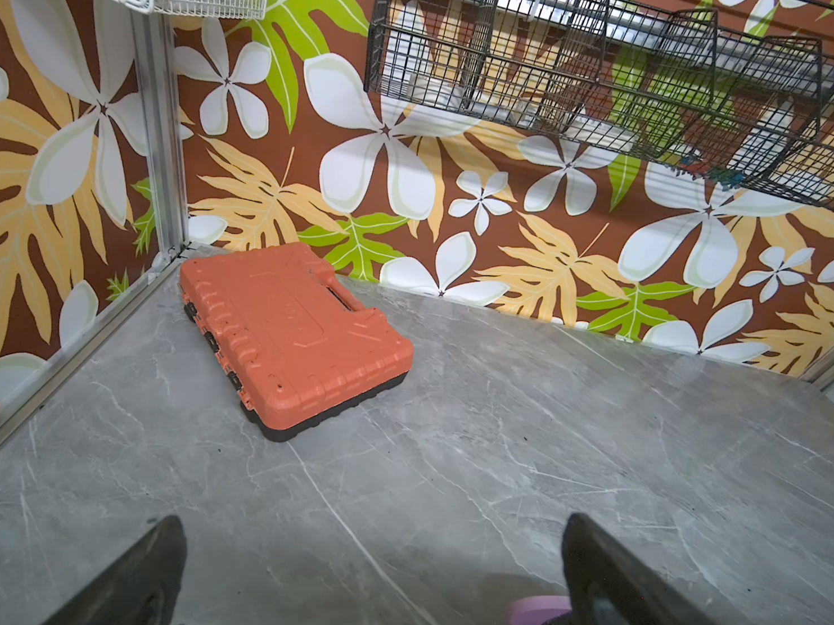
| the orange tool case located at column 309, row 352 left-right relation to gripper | left |
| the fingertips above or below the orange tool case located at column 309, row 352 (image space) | below |
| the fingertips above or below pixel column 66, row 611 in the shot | above |
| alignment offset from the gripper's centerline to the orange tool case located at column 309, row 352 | 6.2 cm to the left, 11.7 cm down |
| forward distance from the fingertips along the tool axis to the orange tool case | 28.6 cm |
